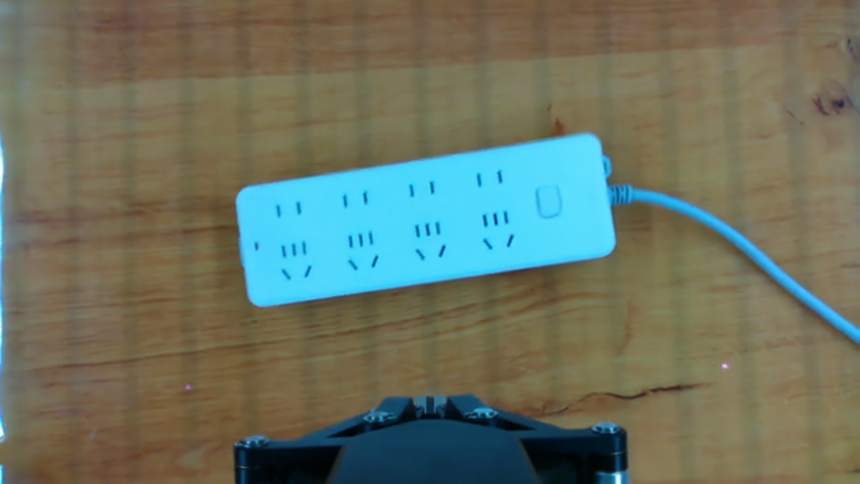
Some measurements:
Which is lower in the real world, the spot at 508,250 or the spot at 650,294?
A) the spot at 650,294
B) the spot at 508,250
A
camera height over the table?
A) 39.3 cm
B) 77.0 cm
A
